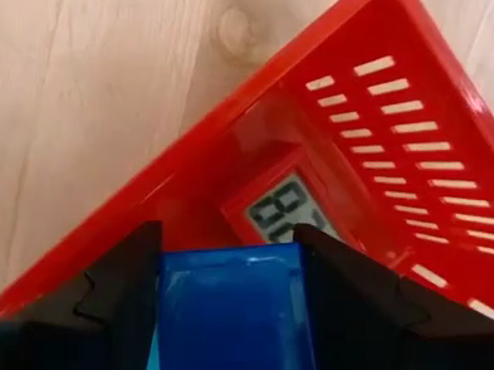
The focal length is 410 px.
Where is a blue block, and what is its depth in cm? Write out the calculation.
Location: (229, 271)
Endpoints: (159, 317), (311, 317)
Size in pixels = 311 − 159 = 152 px
Real size ≈ 3.0 cm
Distance from the camera = focal length × real size ÷ size in pixels = 410 × 3.0 ÷ 152 = 8.1 cm
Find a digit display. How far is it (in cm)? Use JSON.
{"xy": [292, 205], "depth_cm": 13.0}
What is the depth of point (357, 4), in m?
0.09
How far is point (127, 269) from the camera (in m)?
0.08
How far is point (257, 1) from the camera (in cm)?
14.2
